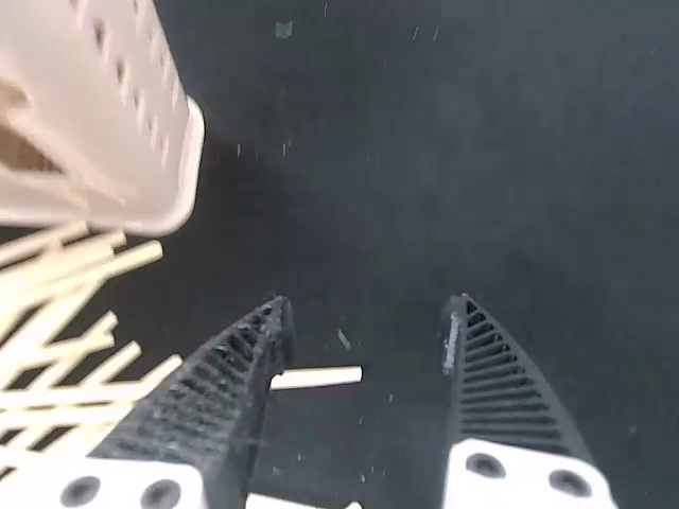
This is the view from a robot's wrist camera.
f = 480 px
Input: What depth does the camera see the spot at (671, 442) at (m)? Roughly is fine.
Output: 0.21
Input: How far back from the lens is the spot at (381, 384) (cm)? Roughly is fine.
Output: 21
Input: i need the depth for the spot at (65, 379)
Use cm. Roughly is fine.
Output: 20
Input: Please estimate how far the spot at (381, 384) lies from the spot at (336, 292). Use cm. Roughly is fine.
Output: 4
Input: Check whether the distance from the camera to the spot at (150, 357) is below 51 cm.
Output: Yep.
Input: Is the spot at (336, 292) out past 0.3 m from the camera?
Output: Nope.
